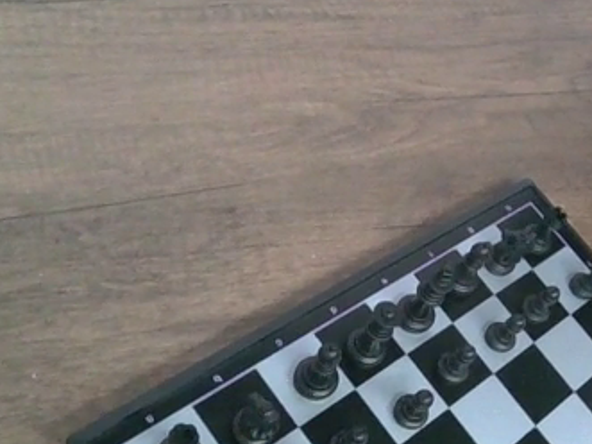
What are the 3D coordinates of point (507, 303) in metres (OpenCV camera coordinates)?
(0.108, 0.041, 0.347)

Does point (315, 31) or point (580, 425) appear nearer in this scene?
point (580, 425)

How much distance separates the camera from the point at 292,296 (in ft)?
1.130

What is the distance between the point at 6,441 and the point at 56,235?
9.7 cm

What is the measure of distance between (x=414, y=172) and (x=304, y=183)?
0.067m

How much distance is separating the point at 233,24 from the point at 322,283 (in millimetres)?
179

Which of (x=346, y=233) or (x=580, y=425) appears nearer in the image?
(x=580, y=425)

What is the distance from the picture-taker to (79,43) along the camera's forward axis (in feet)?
1.334

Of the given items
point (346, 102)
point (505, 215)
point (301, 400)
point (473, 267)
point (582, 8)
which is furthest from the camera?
point (582, 8)

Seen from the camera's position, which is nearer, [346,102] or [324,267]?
[324,267]

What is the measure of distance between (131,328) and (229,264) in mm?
56

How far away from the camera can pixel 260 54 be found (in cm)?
43.2

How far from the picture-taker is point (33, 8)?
41.3 centimetres

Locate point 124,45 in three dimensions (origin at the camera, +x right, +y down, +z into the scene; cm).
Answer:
(-9.1, -9.4, 41.3)

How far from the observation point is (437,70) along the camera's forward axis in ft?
1.510

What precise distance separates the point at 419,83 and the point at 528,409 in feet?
0.732

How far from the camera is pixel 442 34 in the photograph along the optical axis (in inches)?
18.96

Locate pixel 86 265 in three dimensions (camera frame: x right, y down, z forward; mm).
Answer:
(-93, 21, 333)

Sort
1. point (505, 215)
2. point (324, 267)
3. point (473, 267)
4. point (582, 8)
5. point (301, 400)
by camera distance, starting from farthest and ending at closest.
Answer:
point (582, 8), point (505, 215), point (324, 267), point (473, 267), point (301, 400)

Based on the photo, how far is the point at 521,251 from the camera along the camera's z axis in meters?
0.343

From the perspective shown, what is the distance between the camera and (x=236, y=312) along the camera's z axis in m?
0.334

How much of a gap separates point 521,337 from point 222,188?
6.68 inches

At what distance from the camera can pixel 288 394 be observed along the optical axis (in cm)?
29.8
